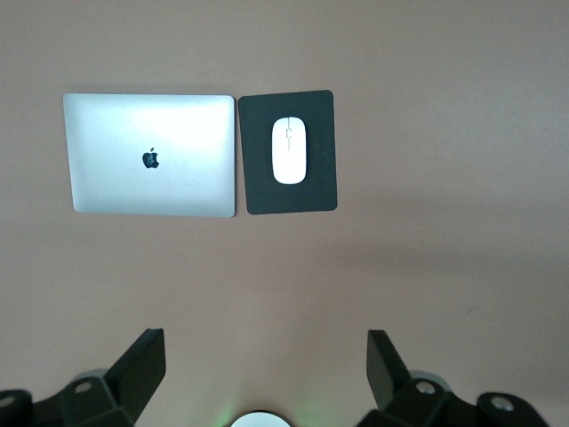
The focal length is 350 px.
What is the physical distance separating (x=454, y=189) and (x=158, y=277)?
22.63 inches

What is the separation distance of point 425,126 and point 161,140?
1.515 feet

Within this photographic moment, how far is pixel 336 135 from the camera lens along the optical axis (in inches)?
23.65

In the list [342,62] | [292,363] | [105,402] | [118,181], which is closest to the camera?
[105,402]

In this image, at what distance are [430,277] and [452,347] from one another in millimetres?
154

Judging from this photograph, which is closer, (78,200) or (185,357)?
(78,200)

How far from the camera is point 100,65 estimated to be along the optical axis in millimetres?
594

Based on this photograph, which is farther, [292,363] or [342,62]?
[292,363]

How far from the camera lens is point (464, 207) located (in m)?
0.615

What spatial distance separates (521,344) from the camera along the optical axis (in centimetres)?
66.3

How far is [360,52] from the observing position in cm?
57.2

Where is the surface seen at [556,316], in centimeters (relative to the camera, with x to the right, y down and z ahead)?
(51.0, 18.8, 64.8)

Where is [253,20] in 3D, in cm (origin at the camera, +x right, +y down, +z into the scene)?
(-5.6, -32.8, 56.9)

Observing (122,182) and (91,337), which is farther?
(91,337)

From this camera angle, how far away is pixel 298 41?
573mm

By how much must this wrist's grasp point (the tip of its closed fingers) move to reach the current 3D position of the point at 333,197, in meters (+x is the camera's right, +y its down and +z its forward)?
(0.094, -0.099, 0.458)

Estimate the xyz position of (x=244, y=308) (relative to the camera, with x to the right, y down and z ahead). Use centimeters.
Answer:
(-8.5, 17.7, 67.2)

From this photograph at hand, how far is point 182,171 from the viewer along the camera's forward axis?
24.33 inches

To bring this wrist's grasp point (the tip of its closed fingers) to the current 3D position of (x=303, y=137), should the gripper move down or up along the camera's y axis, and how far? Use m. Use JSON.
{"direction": "up", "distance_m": 0.199}

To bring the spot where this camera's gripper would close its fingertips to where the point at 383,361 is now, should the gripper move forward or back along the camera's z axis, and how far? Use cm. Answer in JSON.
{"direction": "back", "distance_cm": 4.1}

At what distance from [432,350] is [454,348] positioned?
0.043 m

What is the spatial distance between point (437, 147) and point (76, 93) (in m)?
0.640

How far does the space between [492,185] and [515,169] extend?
0.046 m

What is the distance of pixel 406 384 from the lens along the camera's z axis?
11.0cm

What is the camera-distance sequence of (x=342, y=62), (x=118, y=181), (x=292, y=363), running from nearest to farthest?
(x=342, y=62) < (x=118, y=181) < (x=292, y=363)

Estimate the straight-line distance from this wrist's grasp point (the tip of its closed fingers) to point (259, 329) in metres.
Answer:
0.541

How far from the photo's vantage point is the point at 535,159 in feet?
1.947
